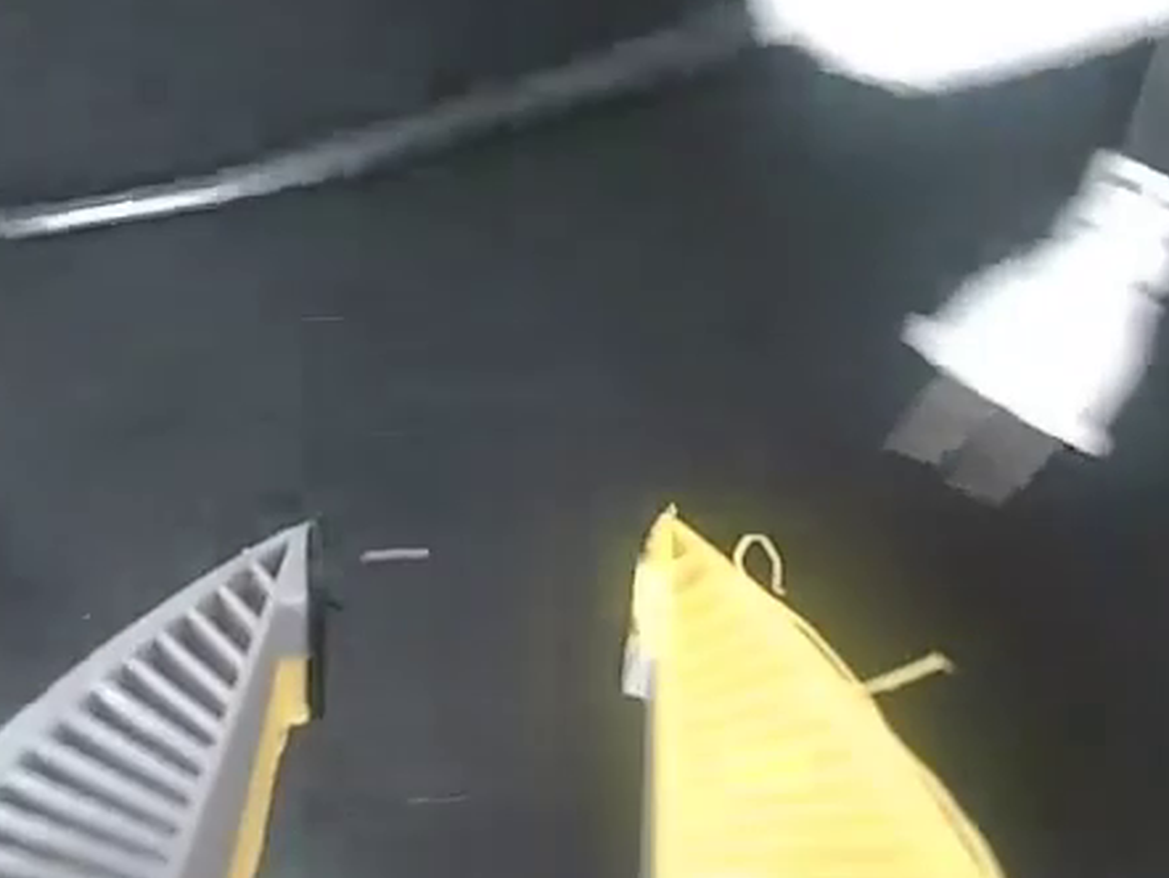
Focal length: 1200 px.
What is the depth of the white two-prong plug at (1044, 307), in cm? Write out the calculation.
True size ≈ 5.5 cm
Opposite edges: (959, 488), (1118, 154)
Size in the image = √((1118 − 959)² + (488 − 154)²) = 370 px
Distance = focal length × true size / size in the image = 1200 × 5.5 / 370 = 17.8 cm
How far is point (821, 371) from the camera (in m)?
0.186
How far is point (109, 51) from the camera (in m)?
0.177
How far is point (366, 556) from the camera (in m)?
0.194
